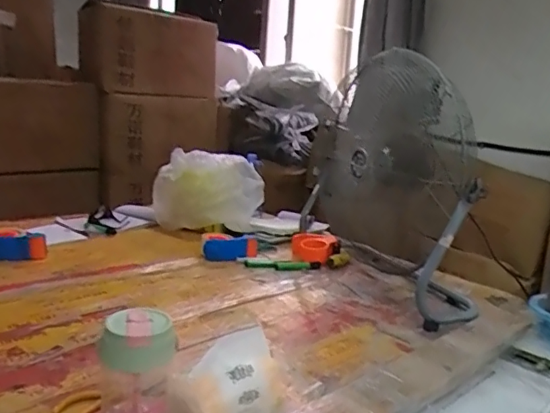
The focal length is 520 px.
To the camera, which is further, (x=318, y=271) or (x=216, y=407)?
(x=318, y=271)

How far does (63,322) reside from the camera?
3.230ft

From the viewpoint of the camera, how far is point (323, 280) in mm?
1354

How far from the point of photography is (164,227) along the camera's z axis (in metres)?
1.67

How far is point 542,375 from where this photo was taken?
100.7 centimetres

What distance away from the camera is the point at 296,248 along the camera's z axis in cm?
149.0

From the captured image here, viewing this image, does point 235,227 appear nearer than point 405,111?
No

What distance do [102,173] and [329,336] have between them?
6.010 ft

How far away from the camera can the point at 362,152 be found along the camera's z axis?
1.24m

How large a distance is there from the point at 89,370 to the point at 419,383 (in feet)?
1.73

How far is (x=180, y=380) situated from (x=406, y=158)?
0.82 m

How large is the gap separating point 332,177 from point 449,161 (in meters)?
0.36

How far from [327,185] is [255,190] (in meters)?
0.26

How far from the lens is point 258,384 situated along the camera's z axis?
27.45 inches

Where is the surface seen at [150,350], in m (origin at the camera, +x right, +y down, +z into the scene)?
(-0.140, 0.162, 0.579)

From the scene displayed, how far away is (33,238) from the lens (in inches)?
52.27

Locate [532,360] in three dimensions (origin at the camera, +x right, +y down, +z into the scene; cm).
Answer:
(52.0, 30.9, 104.0)

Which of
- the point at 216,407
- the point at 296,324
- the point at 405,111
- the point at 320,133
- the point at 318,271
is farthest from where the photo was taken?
the point at 320,133

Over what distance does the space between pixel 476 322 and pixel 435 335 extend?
10.7cm

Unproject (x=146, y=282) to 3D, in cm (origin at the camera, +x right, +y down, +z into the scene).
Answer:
(-29.8, 17.6, 119.6)

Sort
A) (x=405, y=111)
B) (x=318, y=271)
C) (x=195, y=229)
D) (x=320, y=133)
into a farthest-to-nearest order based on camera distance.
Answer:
1. (x=320, y=133)
2. (x=195, y=229)
3. (x=318, y=271)
4. (x=405, y=111)

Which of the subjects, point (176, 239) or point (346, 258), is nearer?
point (346, 258)

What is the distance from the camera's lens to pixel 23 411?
712 millimetres
